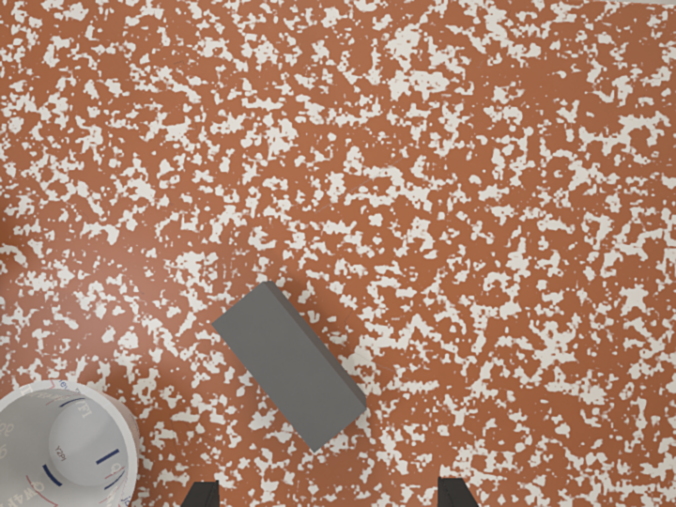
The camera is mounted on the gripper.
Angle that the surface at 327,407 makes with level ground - 0 deg
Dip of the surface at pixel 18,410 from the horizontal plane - 69 deg
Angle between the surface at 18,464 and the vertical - 22 deg
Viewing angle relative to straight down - 3 deg
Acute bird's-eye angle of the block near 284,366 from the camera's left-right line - 50 deg
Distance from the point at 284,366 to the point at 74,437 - 5.3 inches
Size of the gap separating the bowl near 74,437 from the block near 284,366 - 2.4 inches
